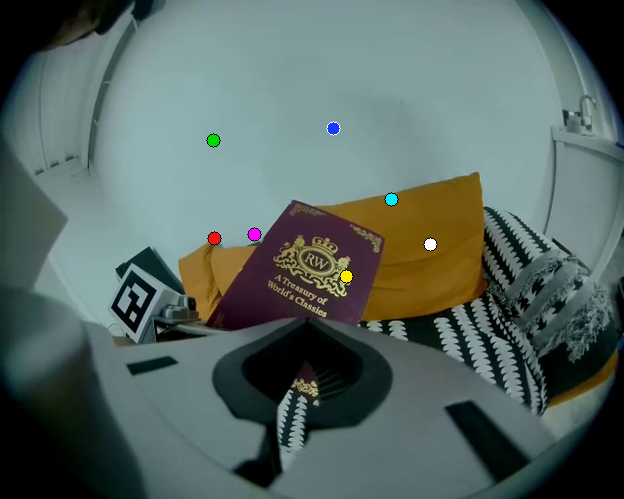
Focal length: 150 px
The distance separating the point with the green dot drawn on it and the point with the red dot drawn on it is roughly 20.2 in.
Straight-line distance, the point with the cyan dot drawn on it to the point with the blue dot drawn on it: 11.9 in.
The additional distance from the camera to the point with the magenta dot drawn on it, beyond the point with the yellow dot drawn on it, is 19.3 in.
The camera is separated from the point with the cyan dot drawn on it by 13.5 in.
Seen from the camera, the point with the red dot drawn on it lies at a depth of 29.5 in.
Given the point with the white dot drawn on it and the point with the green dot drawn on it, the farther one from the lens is the point with the green dot drawn on it.
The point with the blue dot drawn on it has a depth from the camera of 15.9 in.
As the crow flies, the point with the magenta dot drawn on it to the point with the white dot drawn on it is 26.7 in.
